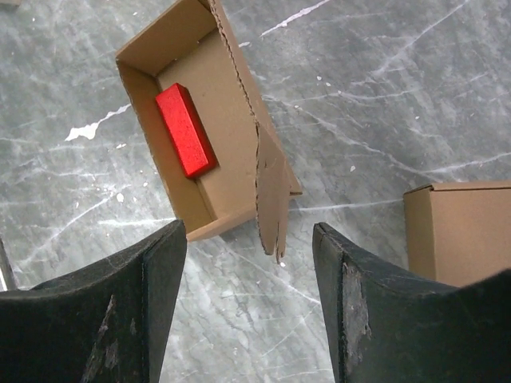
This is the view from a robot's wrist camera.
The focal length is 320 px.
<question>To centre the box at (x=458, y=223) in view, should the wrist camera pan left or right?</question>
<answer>right</answer>
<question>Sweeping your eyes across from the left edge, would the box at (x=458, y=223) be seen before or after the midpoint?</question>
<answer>after</answer>
